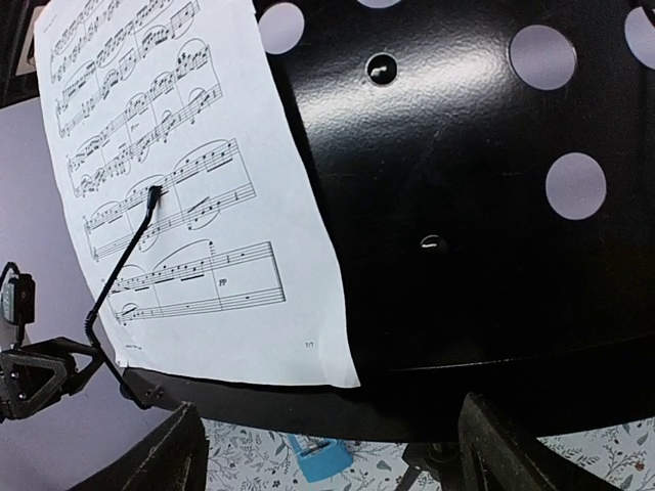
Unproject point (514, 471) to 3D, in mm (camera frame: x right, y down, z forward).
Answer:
(43, 53, 62)

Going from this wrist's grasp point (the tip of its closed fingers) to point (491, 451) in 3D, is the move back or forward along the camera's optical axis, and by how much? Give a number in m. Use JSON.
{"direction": "back", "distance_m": 0.019}

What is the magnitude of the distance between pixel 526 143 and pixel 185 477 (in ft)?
0.476

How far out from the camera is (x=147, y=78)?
148mm

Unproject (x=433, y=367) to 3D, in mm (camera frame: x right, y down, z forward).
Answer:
(42, 50, 131)

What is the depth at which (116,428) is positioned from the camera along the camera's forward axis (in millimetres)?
715

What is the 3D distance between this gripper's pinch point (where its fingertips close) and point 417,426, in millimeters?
36

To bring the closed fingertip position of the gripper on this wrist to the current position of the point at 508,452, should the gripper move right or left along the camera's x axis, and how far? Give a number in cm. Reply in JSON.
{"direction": "right", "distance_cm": 4.1}

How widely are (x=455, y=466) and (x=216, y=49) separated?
0.298 m

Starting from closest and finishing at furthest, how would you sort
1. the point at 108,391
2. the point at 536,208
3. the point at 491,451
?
the point at 491,451
the point at 536,208
the point at 108,391

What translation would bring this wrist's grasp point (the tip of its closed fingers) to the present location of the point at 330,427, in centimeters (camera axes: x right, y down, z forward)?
(-0.1, 2.0, 3.1)

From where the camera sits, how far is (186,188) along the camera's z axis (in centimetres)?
15.4

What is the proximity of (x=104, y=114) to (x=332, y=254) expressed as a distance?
159 mm

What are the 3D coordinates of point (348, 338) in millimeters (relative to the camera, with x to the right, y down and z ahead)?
(8, 40, 143)

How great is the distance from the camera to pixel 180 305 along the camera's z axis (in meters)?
0.176

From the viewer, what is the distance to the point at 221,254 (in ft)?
0.509

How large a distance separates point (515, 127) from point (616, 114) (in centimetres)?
3.7

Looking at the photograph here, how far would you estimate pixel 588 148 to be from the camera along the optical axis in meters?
0.088

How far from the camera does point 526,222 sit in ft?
0.340

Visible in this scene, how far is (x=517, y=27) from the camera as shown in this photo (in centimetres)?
8.6

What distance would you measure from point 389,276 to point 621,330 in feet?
0.311

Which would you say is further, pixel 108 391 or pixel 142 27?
pixel 108 391

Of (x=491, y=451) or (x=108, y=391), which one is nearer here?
(x=491, y=451)

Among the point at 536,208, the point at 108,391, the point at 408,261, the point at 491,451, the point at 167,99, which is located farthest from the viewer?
the point at 108,391

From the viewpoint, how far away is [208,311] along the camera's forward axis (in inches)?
6.60

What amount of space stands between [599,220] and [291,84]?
4.78 inches

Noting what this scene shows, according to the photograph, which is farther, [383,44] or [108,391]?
[108,391]
